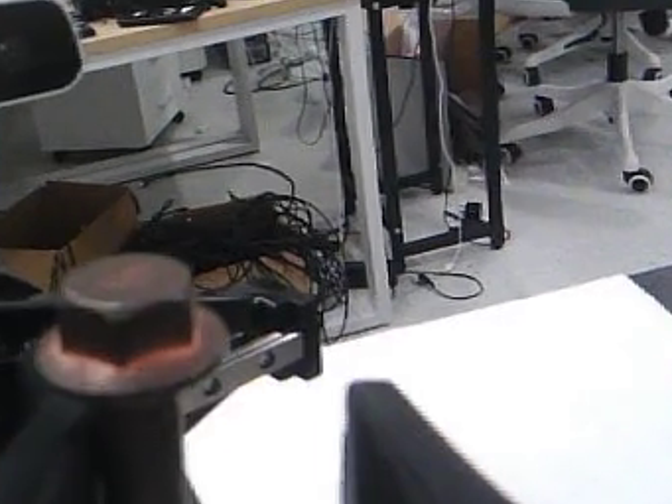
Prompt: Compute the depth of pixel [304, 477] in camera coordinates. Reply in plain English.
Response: Pixel [304, 477] sits about 0.62 m away.

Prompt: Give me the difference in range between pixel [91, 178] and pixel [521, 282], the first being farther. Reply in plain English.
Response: 0.70 m behind.

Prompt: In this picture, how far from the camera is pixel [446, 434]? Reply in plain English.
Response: Close to 0.64 m.

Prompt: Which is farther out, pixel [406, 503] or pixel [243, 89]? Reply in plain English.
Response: That would be pixel [243, 89].

